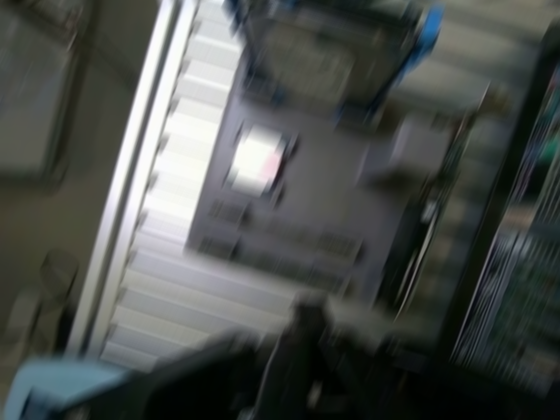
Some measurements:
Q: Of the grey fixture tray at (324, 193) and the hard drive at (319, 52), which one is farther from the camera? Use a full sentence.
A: Of the two, the hard drive at (319, 52) and the grey fixture tray at (324, 193), the farther is the grey fixture tray.
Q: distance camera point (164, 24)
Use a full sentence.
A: Point (164, 24) sits 339 mm from the camera.
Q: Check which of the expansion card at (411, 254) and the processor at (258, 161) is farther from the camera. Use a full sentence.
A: Between the processor at (258, 161) and the expansion card at (411, 254), the one that lies farther from the camera is the processor.
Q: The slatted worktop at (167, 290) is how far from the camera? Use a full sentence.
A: Relative to the camera, the slatted worktop at (167, 290) sits at a depth of 354 mm.
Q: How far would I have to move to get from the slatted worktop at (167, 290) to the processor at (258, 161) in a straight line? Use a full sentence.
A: The vector from the slatted worktop at (167, 290) to the processor at (258, 161) has a length of 163 mm.
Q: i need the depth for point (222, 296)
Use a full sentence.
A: The camera is separated from point (222, 296) by 351 mm.
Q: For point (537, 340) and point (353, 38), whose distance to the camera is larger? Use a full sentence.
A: Of the two, point (537, 340) and point (353, 38), the farther is point (537, 340).
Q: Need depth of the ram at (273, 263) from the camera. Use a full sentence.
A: From the viewpoint of this photo, the ram at (273, 263) is 339 mm away.
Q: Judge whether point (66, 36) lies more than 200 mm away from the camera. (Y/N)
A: Y
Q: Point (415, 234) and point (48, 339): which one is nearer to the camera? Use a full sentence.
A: Out of point (415, 234) and point (48, 339), closest to the camera is point (415, 234).
